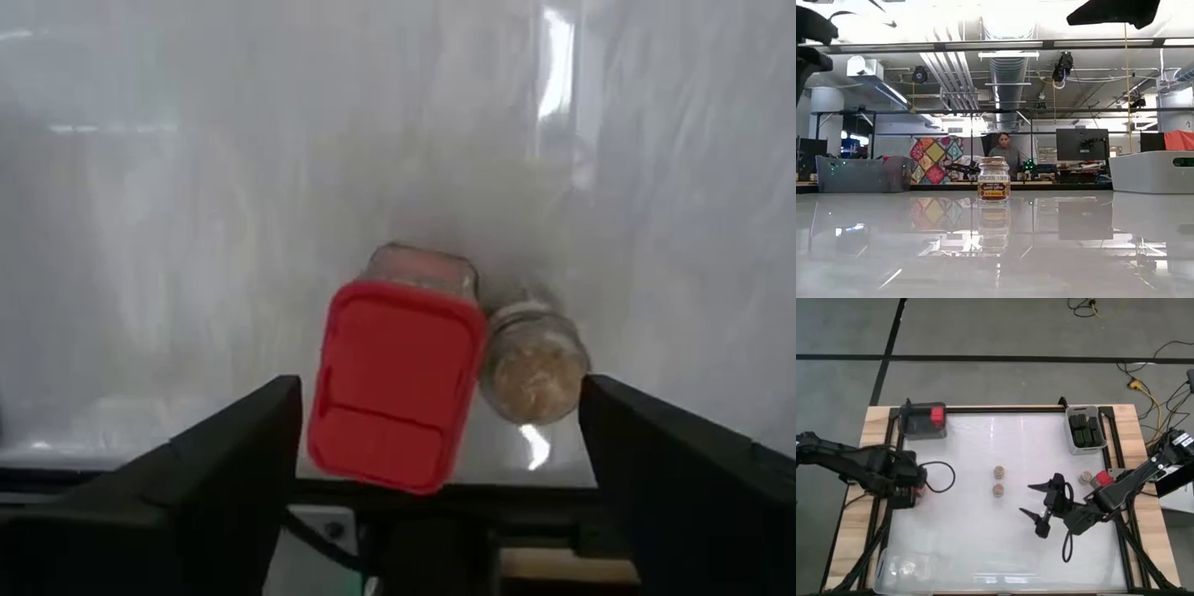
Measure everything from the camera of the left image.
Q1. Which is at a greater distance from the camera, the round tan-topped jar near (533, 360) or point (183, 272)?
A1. Point (183, 272)

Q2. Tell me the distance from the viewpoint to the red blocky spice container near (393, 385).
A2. Approximately 14.6 cm

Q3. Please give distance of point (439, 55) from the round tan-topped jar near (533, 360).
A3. Approximately 12.1 cm

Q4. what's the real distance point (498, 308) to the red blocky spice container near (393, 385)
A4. Approximately 9.6 cm

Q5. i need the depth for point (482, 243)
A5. Approximately 22.4 cm

